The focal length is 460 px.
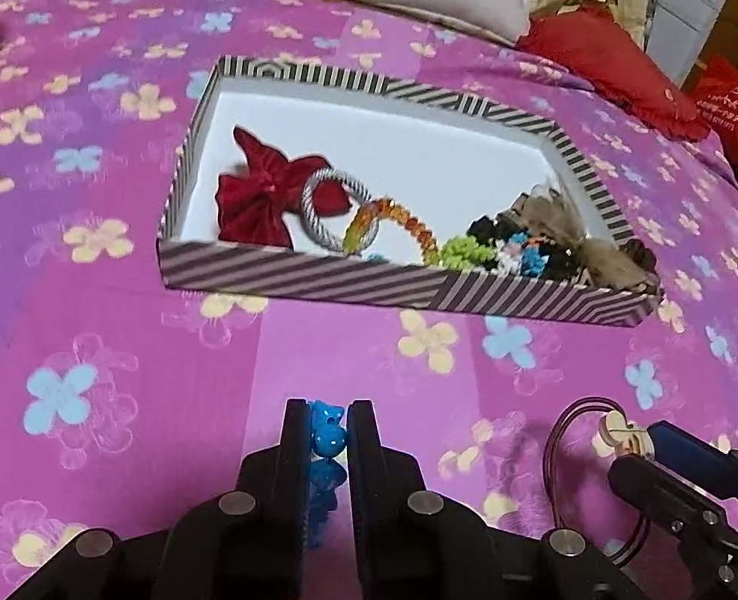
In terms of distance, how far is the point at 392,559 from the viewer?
0.068m

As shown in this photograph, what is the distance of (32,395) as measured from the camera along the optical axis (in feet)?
0.551

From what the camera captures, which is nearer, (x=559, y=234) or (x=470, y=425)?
(x=470, y=425)

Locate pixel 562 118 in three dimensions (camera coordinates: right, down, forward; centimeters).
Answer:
(26.0, -23.8, 54.0)

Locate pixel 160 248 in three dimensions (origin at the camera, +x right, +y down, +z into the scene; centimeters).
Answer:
(-9.7, -2.5, 20.0)

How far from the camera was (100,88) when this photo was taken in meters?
0.332

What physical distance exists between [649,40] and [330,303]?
138.4 centimetres

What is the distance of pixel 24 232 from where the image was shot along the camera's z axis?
0.221 meters

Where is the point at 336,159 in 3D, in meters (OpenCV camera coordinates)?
(-0.023, -0.103, 0.329)

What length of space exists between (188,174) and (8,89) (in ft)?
0.896

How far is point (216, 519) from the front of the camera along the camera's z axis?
6.9 cm

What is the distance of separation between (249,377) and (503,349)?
0.144m

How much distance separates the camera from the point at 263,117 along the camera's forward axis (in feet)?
1.128

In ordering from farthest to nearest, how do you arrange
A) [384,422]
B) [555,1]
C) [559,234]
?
[555,1], [559,234], [384,422]

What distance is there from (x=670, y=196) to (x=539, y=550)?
1.957 ft

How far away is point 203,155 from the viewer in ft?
0.973

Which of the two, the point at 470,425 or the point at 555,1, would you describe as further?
the point at 555,1

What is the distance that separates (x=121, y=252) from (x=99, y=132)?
5.33 inches

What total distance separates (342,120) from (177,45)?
8.92 inches

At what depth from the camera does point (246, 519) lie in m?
0.070

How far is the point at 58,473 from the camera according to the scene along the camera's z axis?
0.152 meters

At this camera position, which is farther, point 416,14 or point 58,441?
point 416,14

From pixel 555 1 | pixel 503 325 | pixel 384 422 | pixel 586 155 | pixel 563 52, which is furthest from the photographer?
pixel 555 1
